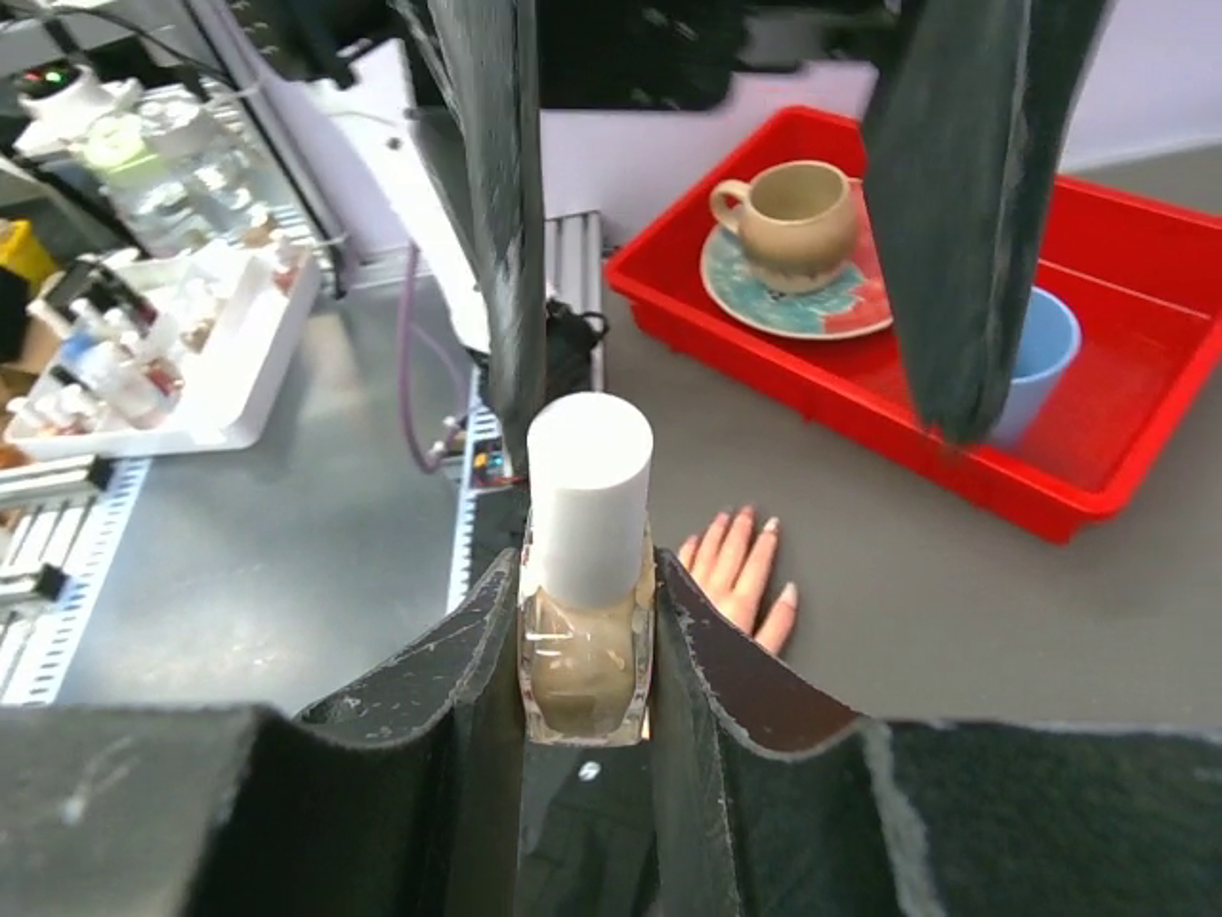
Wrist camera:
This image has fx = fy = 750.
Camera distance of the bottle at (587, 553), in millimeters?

100 millimeters

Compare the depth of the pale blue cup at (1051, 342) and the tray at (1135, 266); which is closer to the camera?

The pale blue cup

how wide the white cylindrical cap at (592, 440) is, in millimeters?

15 millimeters

